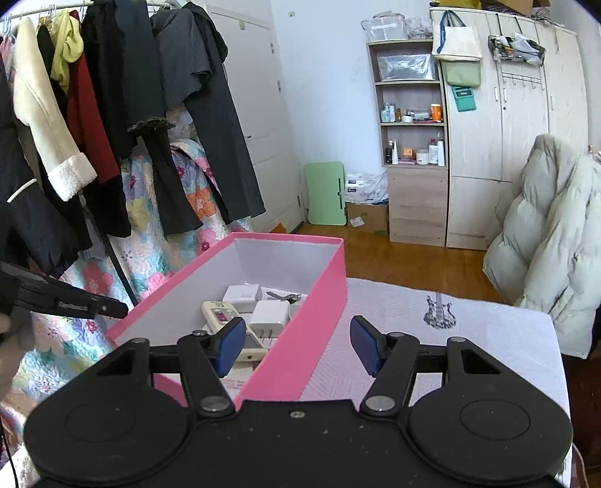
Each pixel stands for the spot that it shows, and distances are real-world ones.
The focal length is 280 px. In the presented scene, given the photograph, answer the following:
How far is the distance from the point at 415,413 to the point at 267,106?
92.08 inches

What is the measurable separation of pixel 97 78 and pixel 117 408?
86.9 cm

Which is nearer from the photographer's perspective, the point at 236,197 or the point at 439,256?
the point at 236,197

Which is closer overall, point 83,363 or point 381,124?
point 83,363

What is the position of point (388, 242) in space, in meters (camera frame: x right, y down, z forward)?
(0.732, -0.143, 2.133)

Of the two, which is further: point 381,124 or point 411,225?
point 411,225

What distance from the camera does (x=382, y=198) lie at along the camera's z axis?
2138 millimetres

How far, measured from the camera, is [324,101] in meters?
2.07

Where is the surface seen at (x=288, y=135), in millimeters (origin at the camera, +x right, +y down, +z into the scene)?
(-71, -1113, 2315)

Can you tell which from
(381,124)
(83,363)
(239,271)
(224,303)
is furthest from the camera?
(381,124)

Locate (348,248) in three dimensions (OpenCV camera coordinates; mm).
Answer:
(402, -97, 2168)

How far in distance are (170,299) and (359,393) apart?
0.923 feet

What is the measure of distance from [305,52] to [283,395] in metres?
2.49

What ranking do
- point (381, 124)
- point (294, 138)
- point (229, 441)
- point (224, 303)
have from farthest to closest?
point (294, 138) > point (381, 124) > point (224, 303) > point (229, 441)

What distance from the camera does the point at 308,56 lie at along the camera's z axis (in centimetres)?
189.1

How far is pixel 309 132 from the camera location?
2296 mm

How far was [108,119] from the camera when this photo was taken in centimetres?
59.5

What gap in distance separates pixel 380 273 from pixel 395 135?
3.494 feet

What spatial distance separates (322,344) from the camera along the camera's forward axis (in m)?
0.35

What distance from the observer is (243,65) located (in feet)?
5.47

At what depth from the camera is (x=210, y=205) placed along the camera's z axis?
46.38 inches

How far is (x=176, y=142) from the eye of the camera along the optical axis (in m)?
1.01

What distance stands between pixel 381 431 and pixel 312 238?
1.228 feet
